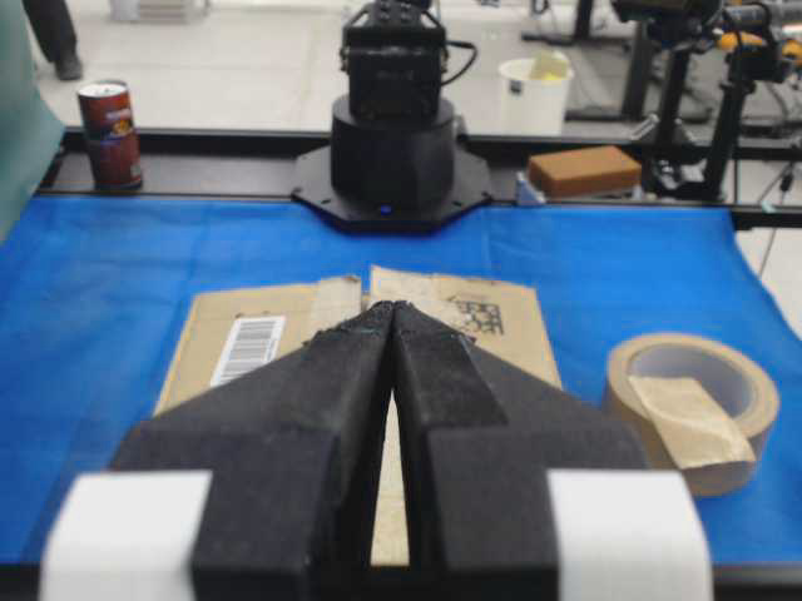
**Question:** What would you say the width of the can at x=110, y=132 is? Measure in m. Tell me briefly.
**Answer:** Best guess: 0.054 meters.

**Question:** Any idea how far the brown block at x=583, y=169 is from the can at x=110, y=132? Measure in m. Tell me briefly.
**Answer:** The distance is about 0.506 meters.

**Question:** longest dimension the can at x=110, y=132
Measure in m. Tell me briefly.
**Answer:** Roughly 0.118 meters at its longest.

